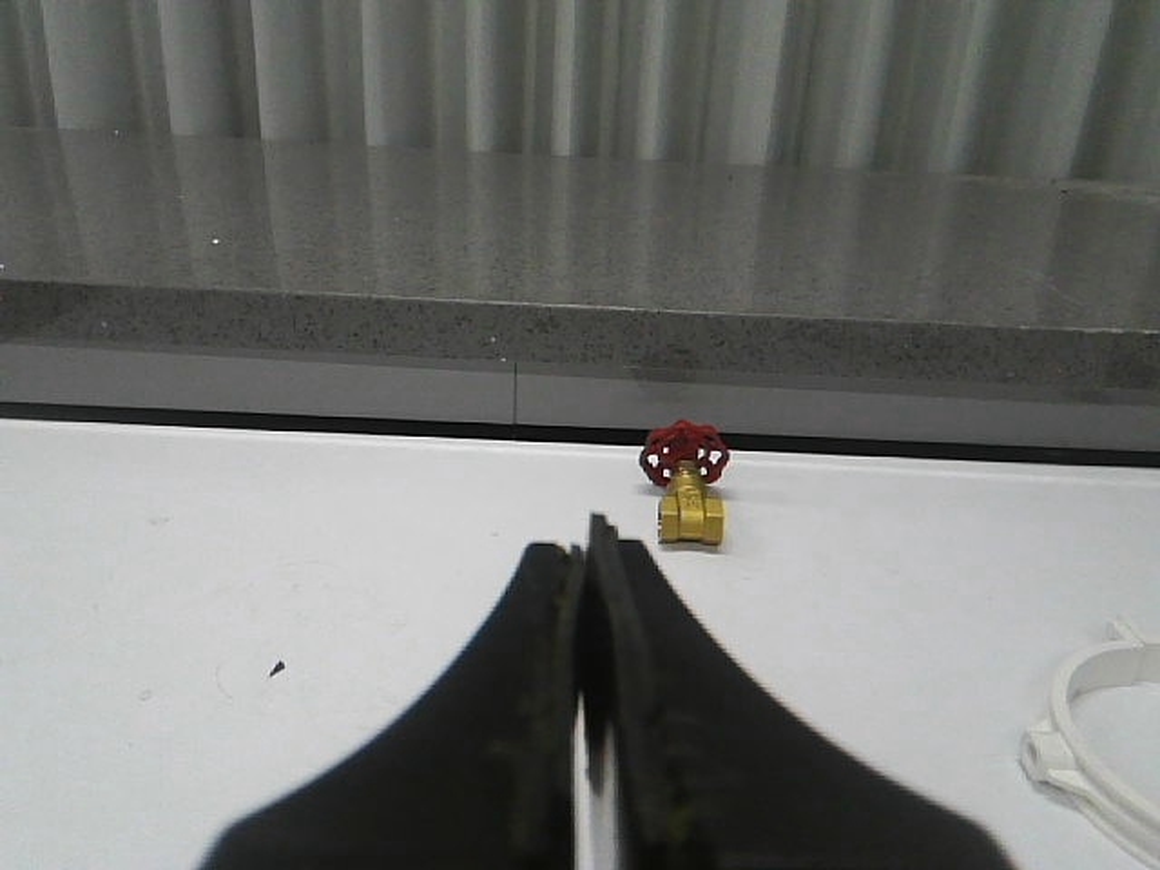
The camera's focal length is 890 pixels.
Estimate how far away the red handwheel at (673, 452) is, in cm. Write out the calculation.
Physical size ≈ 5.2 cm
Edge pixels: (640, 454), (727, 450)
Size in pixels = √((727 - 640)² + (454 - 450)²) = 87 px
Distance from the camera = focal length · physical size / size in pixels = 890 · 5.2 / 87 = 53.2 cm
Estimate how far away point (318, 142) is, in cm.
109.7
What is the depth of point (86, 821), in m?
0.313
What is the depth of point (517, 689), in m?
0.083
